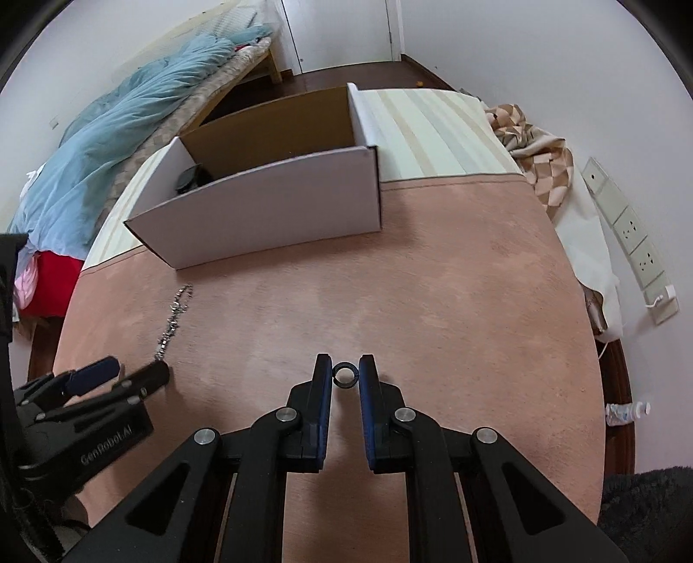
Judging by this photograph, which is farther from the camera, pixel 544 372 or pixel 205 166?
pixel 205 166

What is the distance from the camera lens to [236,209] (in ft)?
0.494

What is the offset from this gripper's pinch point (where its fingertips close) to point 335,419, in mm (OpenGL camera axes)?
(-6, -30, -3)

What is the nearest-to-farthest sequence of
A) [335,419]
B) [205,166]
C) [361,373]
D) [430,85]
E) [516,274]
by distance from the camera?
1. [361,373]
2. [335,419]
3. [516,274]
4. [205,166]
5. [430,85]

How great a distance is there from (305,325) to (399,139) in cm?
20.9

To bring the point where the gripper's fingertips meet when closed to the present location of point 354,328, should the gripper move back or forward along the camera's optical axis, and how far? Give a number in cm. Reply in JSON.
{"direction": "forward", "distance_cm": 2.5}

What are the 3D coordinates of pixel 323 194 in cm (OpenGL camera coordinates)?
(-1.2, 5.9, -14.9)

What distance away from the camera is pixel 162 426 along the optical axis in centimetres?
13.9

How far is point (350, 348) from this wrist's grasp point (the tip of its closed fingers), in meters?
0.021

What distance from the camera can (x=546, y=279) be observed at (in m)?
0.148

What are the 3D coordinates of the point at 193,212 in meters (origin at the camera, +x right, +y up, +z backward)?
(-0.096, 0.052, -0.146)

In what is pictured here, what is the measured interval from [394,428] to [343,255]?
0.124 metres

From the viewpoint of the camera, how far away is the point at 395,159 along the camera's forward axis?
0.727ft

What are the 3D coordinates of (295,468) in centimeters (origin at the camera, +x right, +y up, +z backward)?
(-1.5, -5.2, -6.7)

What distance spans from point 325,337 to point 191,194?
0.119 metres

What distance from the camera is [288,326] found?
161mm

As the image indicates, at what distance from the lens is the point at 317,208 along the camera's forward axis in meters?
0.159

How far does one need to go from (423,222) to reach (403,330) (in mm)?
84

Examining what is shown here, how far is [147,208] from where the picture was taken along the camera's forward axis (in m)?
0.160

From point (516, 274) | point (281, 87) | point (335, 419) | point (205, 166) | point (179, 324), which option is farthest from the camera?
point (281, 87)

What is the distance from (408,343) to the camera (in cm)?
14.6

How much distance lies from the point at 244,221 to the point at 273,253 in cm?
3.6

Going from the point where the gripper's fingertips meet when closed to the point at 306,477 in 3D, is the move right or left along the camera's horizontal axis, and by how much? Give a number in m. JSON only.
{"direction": "left", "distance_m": 0.022}

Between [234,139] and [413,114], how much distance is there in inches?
8.23

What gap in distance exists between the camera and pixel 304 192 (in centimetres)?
14.6

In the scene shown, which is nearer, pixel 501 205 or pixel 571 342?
pixel 571 342

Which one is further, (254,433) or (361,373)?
(361,373)
